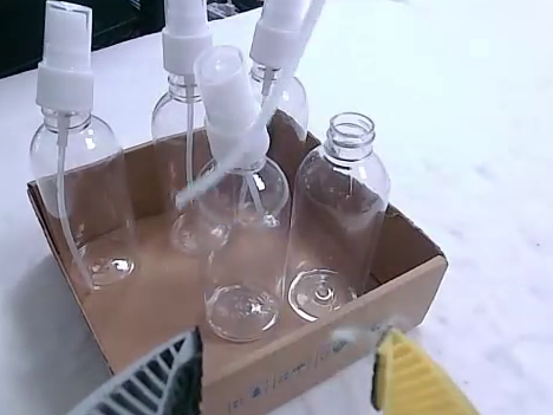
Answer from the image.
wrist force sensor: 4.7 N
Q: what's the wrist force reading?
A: The wrist force sensor reads 4.7 N.
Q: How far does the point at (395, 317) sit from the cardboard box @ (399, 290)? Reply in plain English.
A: As the crow flies, the cardboard box @ (399, 290) to the point at (395, 317) is 2.5 cm.
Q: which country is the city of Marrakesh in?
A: Marrakesh is in Morocco.
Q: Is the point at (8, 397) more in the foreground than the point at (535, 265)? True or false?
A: true
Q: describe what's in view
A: A shallow brown cardboard box sits on a white surface with clear plastic bottles standing in it, most of them with white spray tops. A grey jaw and a yellow jaw show at the bottom edge of the frame.
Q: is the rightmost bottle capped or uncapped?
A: It's uncapped, with its threaded neck exposed.
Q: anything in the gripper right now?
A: No, the jaws look spread apart with nothing gripped between them.
